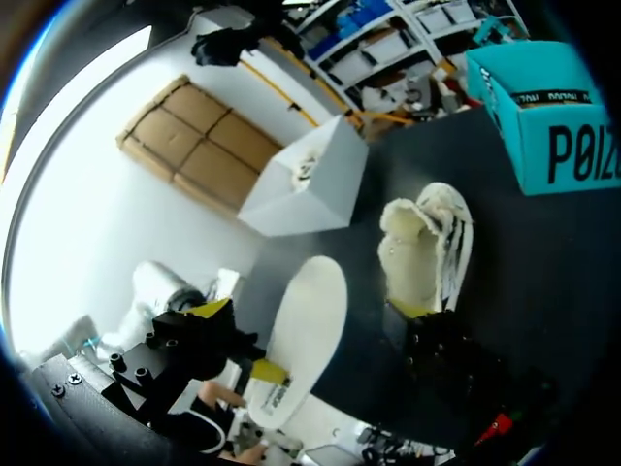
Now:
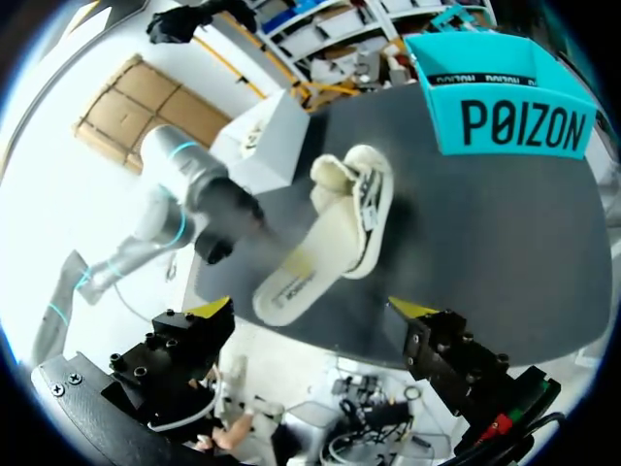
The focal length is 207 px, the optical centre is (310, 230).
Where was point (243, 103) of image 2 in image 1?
[294, 130]
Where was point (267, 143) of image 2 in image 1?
[322, 175]
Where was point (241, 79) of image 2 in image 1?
[292, 105]
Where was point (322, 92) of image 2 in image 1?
[375, 121]
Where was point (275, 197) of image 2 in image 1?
[332, 241]
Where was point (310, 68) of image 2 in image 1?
[362, 96]
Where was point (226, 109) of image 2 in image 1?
[277, 135]
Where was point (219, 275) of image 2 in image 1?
[258, 317]
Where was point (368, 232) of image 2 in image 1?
[444, 301]
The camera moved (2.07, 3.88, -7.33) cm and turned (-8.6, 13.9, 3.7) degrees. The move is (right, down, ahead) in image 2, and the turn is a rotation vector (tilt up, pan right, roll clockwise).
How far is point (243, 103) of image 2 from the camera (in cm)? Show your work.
Same point in image 1: (294, 130)
Lens distortion: too large to triangulate
Depth by eye ≈ 172.3 cm
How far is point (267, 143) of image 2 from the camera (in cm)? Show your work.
Same point in image 1: (322, 175)
Lens distortion: too large to triangulate
Depth by eye ≈ 47.3 cm
